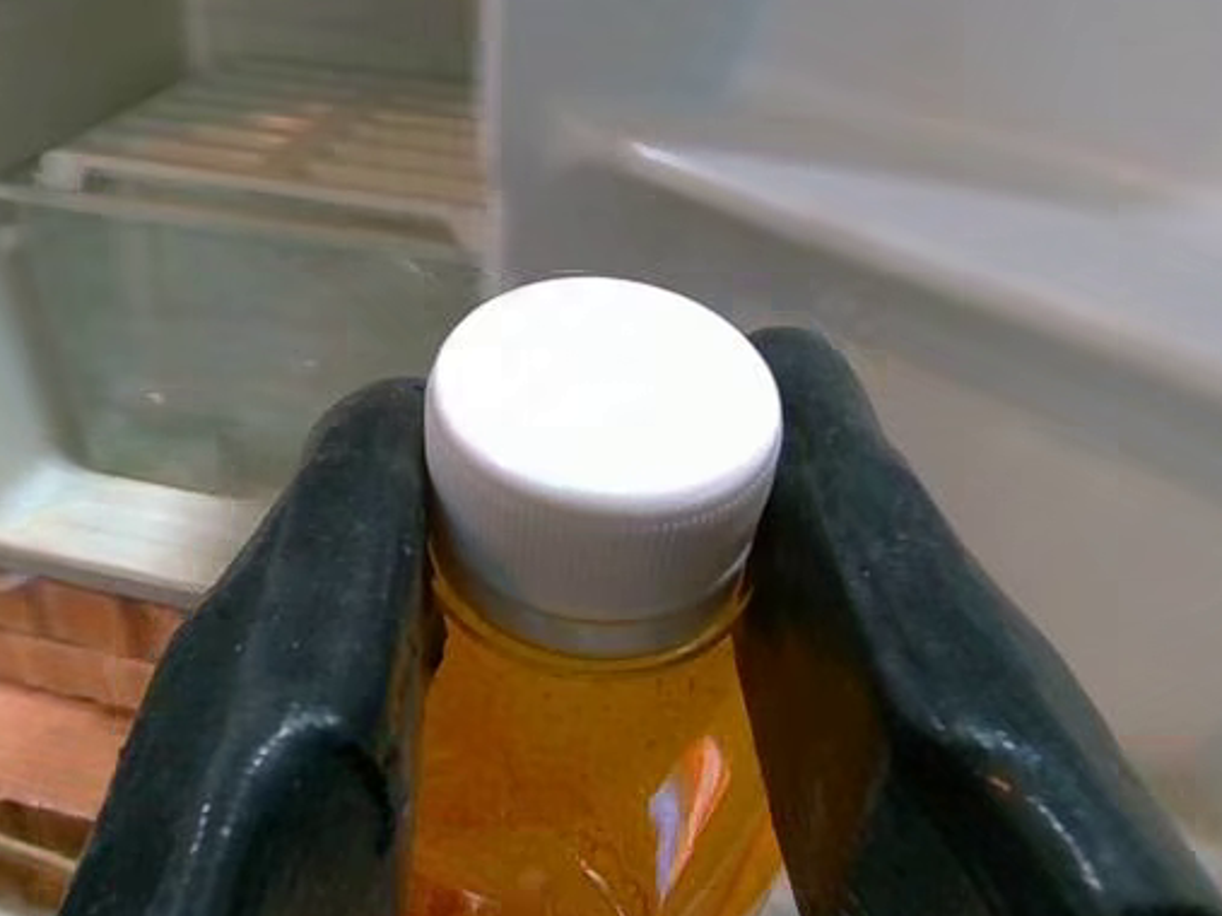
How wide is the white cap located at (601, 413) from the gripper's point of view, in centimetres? ~2.6 cm.
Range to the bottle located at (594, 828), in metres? ~0.094 m.
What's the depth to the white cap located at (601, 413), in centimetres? ~7.3 cm.
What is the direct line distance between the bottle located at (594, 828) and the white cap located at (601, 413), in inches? ~1.8 in.
